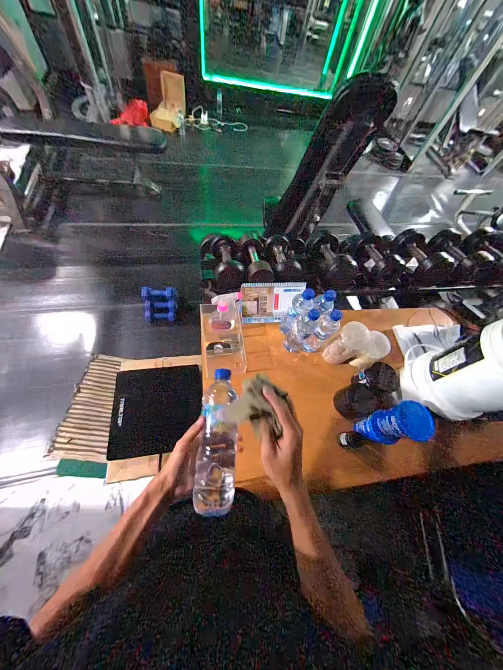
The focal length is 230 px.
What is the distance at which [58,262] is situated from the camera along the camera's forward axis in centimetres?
205.0

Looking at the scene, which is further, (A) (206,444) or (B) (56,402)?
(B) (56,402)

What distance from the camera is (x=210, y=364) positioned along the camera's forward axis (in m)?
0.775

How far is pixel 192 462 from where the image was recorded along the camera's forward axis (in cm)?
38.7

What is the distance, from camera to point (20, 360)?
5.201 ft

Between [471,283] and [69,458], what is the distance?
2.271 metres

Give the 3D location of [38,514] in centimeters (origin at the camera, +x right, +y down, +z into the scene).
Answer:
(-110.8, 93.4, 119.0)

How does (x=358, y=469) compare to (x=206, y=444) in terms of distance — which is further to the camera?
(x=358, y=469)

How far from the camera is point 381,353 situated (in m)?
0.780

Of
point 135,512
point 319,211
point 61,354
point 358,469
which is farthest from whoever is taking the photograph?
point 61,354

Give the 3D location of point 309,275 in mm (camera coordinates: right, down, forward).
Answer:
(259, -266, 1016)

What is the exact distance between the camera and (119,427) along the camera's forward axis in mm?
689

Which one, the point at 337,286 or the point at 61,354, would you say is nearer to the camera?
the point at 337,286

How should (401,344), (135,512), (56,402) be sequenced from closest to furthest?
(135,512) → (401,344) → (56,402)

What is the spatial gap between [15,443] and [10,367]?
20.20 inches

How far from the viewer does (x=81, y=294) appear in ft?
6.161

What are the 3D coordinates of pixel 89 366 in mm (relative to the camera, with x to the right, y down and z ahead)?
(-1076, 212, 1514)

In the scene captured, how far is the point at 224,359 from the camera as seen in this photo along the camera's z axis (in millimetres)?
780

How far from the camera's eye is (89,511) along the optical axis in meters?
1.229

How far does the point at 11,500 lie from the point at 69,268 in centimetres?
160.7

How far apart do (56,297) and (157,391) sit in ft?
5.498

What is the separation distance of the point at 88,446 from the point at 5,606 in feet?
2.148

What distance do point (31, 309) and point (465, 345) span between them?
2.558 meters
